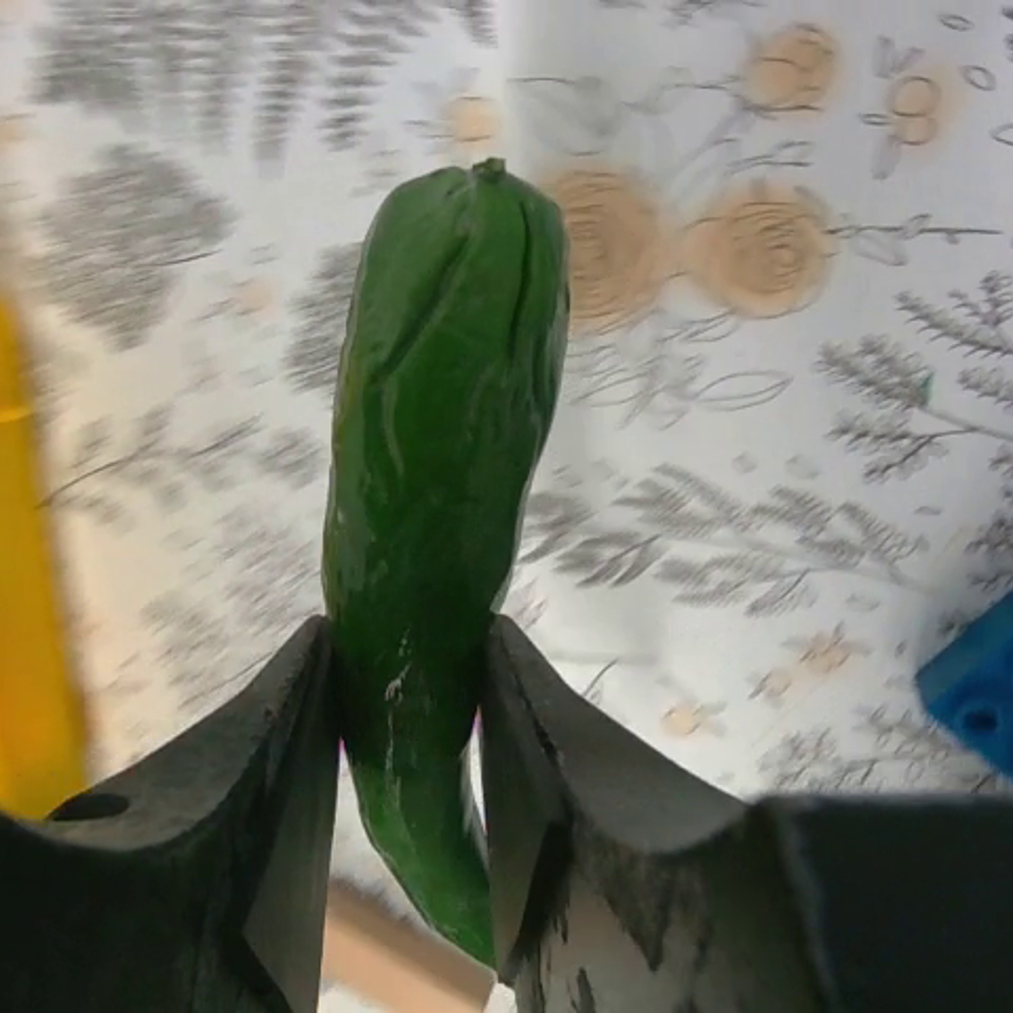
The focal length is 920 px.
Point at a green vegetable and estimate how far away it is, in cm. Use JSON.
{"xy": [459, 311], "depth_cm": 9.7}
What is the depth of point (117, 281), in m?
0.276
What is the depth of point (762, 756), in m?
0.245
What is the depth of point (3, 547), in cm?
29.2
